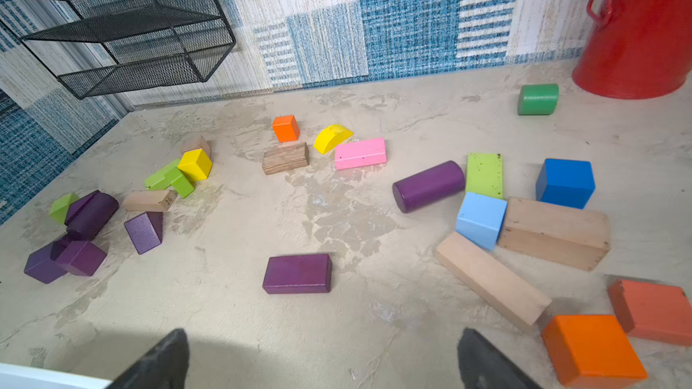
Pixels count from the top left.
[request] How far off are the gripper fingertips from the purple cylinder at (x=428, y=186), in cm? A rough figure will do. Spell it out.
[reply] nineteen centimetres
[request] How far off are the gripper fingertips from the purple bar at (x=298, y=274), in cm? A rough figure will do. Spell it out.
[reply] fifteen centimetres
